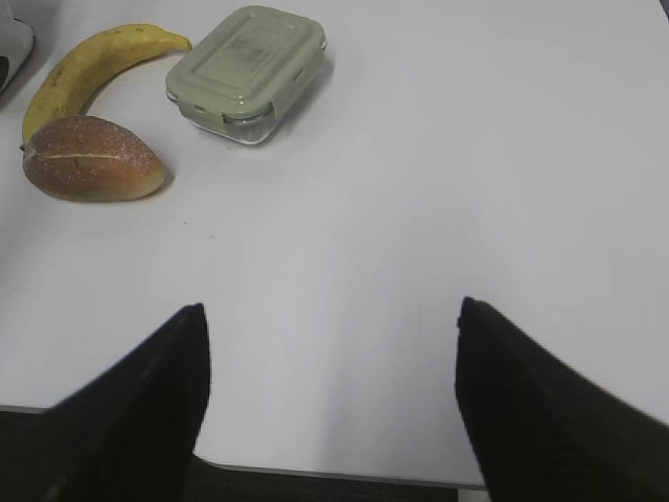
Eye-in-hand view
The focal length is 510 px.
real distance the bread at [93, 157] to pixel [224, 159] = 0.107 m.
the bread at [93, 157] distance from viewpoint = 0.395 m.
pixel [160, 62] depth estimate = 0.542 m.
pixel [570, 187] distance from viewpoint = 0.422 m.
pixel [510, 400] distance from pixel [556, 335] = 0.288 m.
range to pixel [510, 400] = 0.091 m.
